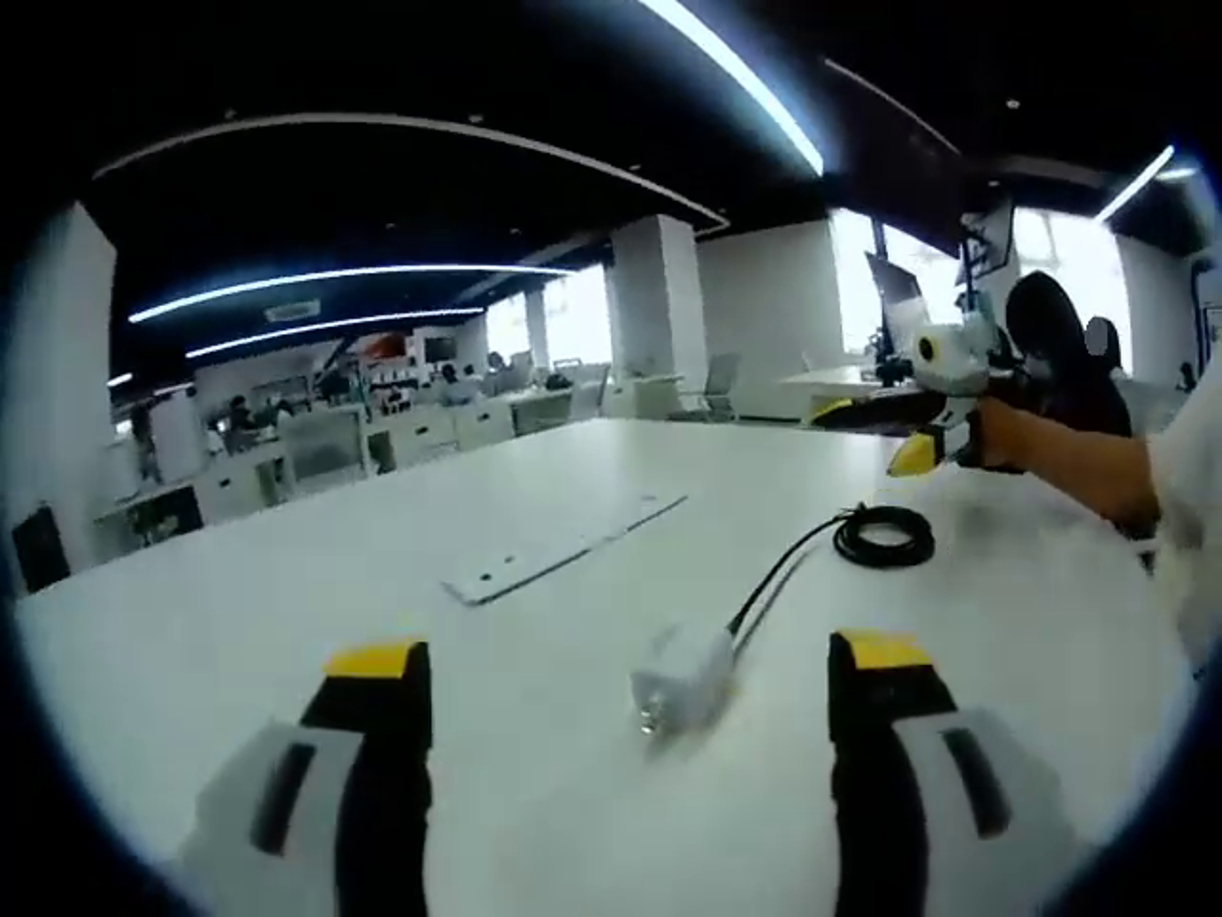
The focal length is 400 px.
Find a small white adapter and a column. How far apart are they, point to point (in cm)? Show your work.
Small white adapter: pixel (680, 682), depth ≈ 15.9 cm
Column: pixel (659, 304), depth ≈ 416.1 cm
Difference in the image plane ≈ 180.1 cm
Depth difference = 416.1 - 15.9 = 400.2 cm
Total distance = √(difference in the image plane² + depth difference²) = √(180.1² + 400.2²) = 438.9 cm
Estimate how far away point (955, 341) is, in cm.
25.7
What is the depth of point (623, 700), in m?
0.192
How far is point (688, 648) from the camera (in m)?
0.179
